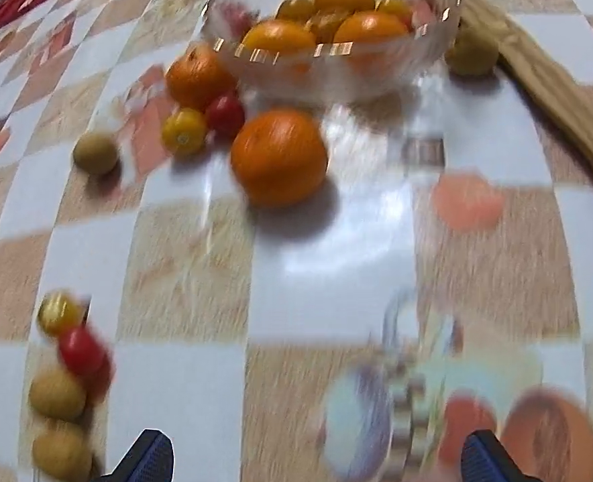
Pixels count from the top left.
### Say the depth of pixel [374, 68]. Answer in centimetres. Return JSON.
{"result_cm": 15.3}

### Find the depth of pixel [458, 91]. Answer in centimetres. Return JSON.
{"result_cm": 18.3}

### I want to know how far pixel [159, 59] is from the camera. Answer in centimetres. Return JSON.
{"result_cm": 25.1}

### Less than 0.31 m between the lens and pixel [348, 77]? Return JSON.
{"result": true}

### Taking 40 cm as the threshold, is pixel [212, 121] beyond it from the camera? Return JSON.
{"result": false}

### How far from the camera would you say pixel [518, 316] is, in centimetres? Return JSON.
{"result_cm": 13.2}

